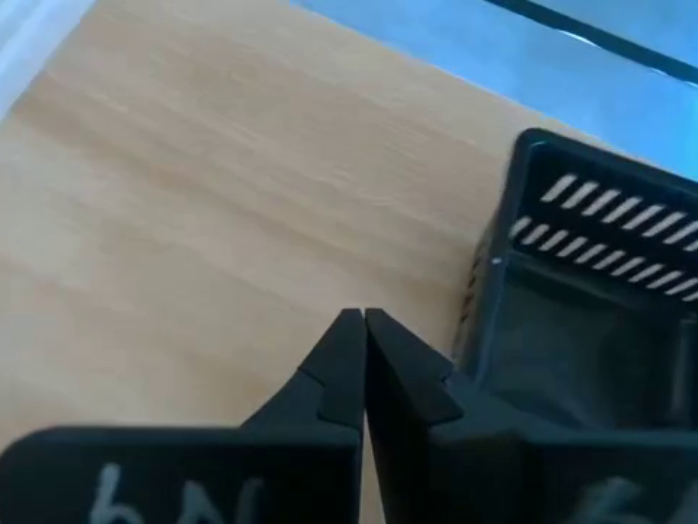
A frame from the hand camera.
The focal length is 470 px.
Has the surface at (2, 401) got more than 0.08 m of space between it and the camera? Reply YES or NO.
YES
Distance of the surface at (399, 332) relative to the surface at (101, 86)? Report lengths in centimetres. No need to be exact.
Close to 16 cm.
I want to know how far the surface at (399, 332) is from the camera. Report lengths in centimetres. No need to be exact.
Roughly 9 cm.
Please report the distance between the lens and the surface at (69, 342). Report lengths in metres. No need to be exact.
Approximately 0.16 m.
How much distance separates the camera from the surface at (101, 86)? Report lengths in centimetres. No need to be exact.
The depth is 18 cm.
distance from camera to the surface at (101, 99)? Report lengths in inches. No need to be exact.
Close to 7 in.
